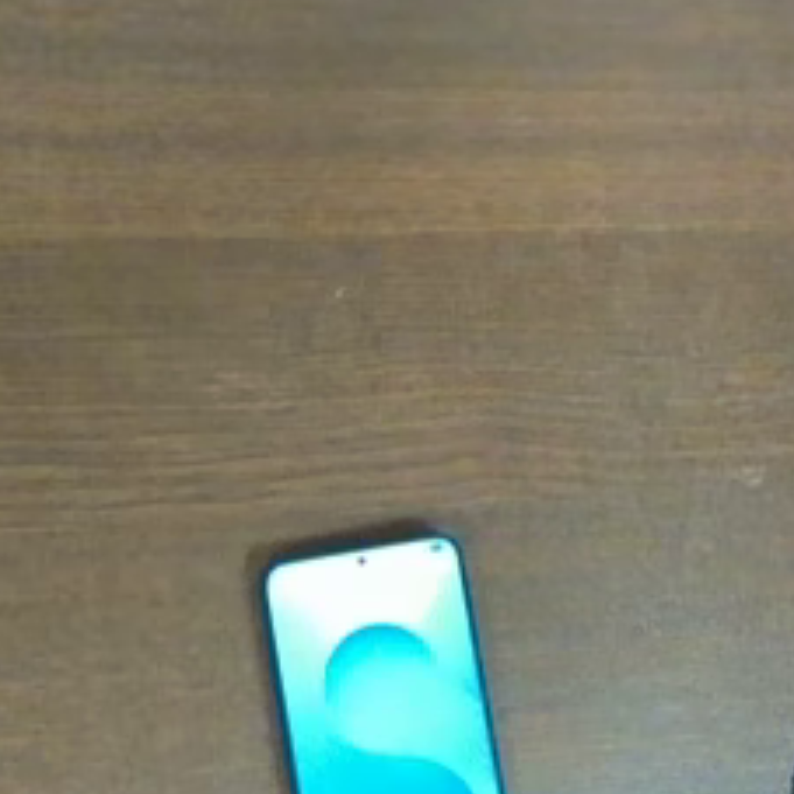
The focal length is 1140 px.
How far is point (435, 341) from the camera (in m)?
0.443
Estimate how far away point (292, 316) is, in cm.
43.3
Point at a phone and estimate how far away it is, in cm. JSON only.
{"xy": [376, 641], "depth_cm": 41.0}
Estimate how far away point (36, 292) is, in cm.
41.7
